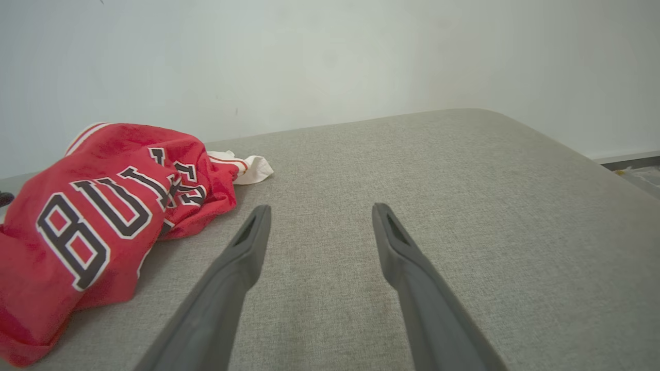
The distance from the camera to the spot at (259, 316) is 16 centimetres.
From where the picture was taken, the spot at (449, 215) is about 22 centimetres away.
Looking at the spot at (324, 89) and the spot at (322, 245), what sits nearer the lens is the spot at (322, 245).
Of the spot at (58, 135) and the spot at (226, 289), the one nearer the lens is the spot at (226, 289).
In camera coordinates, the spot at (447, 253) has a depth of 19 centimetres.
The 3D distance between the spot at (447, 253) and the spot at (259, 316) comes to 14 centimetres.
